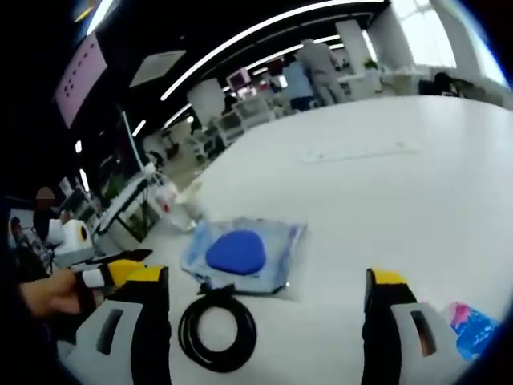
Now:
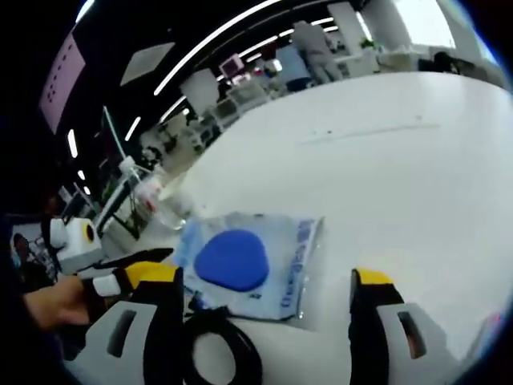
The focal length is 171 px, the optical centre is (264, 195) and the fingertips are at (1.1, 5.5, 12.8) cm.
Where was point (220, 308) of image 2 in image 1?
[227, 286]
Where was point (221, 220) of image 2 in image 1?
[229, 223]
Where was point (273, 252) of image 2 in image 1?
[269, 246]
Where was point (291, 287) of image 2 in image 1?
[281, 270]
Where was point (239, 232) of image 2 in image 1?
[244, 232]
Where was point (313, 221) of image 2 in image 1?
[300, 225]
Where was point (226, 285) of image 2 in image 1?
[231, 271]
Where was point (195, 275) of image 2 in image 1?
[205, 265]
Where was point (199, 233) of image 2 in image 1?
[209, 232]
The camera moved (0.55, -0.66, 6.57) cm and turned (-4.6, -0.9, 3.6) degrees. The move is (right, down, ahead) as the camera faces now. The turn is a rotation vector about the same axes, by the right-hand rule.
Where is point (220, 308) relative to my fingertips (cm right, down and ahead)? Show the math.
In image 1: (227, 286)
Lens distortion: too large to triangulate
Depth by eye ≈ 13.3 cm
Right of the camera ≈ -4.2 cm
Down from the camera ≈ 10.8 cm
From the fingertips = (right, down, depth) − fingertips = (-4.2, 10.8, 13.3) − (1.1, 5.5, 12.8) = (-5.3, 5.3, 0.5) cm
Between the fingers? no
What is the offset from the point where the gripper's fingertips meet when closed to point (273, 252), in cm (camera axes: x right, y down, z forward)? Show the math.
In image 1: (269, 246)
Lens distortion: small
Without the rotation = (269, 246) rotated by (4.6, 0.9, -3.6) degrees = (274, 231)
Shift in y = 231 − 252 = -21 px
Pixels from centre = 231 − 195 = 36 px
Depth = (focal length × move down − pixels from centre × move ahead) / shift = (171 × (-0.66) − 36 × 6.57) / (-21) = (-112.86 − 236.52) / (-21) = -349.38 / (-21) = 16.6 cm
Right of the camera ≈ 0.9 cm
Down from the camera ≈ 5.8 cm
From the fingertips = (right, down, depth) − fingertips = (0.9, 5.8, 16.6) − (1.1, 5.5, 12.8) = (-0.2, 0.3, 3.8) cm
Between the fingers? no
